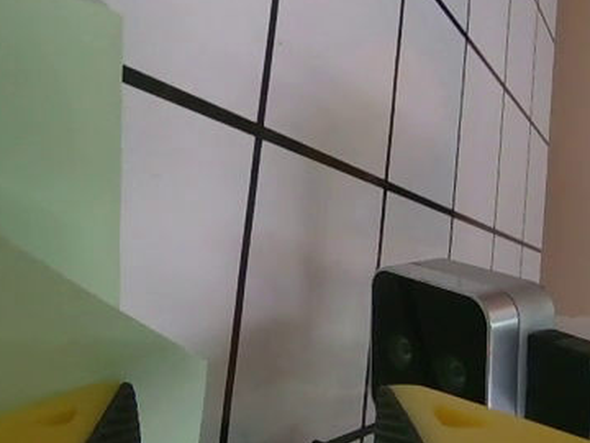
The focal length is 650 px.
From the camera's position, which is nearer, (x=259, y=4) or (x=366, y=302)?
(x=259, y=4)

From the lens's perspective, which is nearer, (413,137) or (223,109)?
(223,109)

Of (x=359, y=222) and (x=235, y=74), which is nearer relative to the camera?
(x=235, y=74)

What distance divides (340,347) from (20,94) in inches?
6.39

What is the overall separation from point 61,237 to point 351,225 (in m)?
0.139

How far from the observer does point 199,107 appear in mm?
162

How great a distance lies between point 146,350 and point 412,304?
3.56 inches

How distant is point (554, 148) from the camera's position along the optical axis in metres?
0.674

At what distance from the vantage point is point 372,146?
259mm

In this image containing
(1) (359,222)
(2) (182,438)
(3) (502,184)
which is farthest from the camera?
(3) (502,184)

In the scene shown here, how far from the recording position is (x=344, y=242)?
0.243 m

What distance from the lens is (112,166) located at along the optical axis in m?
0.136

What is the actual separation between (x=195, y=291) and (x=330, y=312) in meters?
0.080

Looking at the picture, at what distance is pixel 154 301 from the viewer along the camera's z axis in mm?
153

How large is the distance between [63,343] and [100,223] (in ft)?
0.152

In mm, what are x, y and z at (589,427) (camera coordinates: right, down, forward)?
(64, 45, 149)

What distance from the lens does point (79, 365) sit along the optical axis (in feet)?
0.307

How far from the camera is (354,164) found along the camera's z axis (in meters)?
0.246

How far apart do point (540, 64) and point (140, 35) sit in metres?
0.503

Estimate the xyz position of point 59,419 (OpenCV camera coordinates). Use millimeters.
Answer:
(-29, 24, 80)

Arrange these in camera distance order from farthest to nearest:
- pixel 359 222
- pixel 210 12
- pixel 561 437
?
pixel 359 222, pixel 210 12, pixel 561 437

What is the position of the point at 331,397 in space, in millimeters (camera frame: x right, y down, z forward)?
(13, 64, 241)

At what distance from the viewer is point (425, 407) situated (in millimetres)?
84
